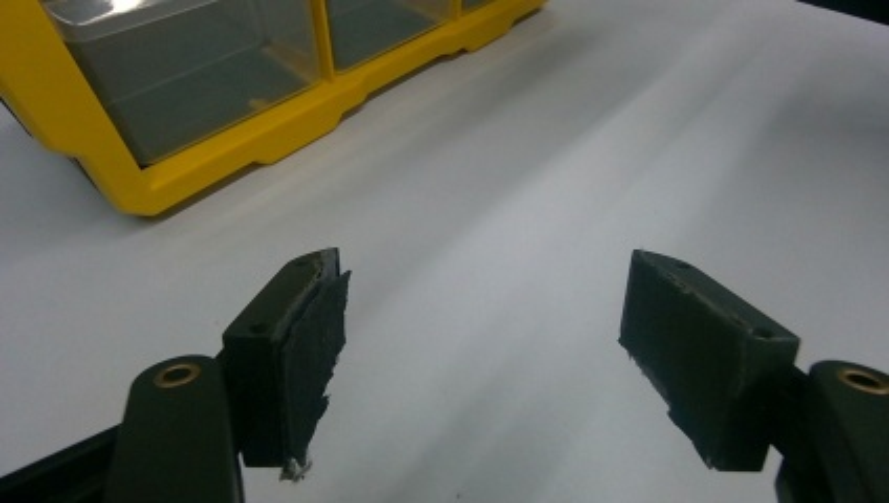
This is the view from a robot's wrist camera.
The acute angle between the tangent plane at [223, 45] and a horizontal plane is 83 deg.
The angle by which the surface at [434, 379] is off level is 0 deg.
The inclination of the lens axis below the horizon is 52 deg.
